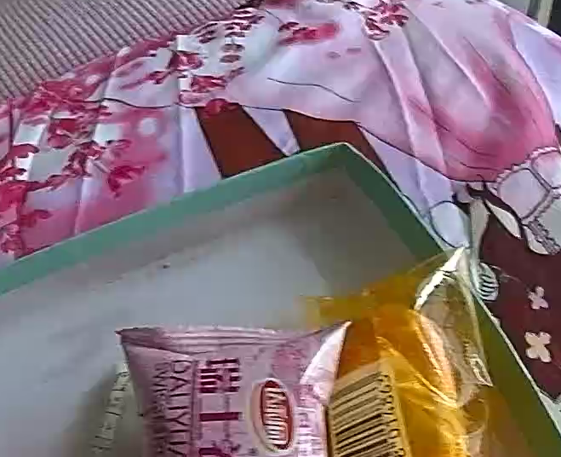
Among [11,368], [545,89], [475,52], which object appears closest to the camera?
[11,368]

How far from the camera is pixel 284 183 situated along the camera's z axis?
0.226 meters

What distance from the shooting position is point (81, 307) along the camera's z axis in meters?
0.209

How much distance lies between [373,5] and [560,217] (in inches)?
8.86

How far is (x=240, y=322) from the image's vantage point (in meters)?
0.201

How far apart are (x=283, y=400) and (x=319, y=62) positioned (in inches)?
9.82

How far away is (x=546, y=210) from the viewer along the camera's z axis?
231mm

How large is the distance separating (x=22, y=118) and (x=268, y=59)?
163 millimetres

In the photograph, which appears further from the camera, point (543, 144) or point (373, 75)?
point (373, 75)

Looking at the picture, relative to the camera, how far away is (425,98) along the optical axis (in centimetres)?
29.4

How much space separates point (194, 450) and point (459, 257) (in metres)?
0.108

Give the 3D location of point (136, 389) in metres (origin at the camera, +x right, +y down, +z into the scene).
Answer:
(-0.038, 0.043, 0.131)

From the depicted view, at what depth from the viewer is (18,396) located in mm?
183

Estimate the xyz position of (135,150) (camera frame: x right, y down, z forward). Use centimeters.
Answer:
(-7.7, -4.4, 27.6)

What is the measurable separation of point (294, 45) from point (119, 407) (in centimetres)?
26.1

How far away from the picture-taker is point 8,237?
0.791 feet

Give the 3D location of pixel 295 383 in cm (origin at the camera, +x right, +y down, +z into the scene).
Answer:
(0.4, 3.8, 12.7)

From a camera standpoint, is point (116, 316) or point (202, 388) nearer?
point (202, 388)

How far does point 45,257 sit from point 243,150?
117mm

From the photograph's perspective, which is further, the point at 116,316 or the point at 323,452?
the point at 116,316

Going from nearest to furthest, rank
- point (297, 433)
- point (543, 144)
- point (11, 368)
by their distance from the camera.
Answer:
point (297, 433)
point (11, 368)
point (543, 144)

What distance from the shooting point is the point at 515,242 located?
8.67 inches

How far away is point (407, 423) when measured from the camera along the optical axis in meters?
0.128
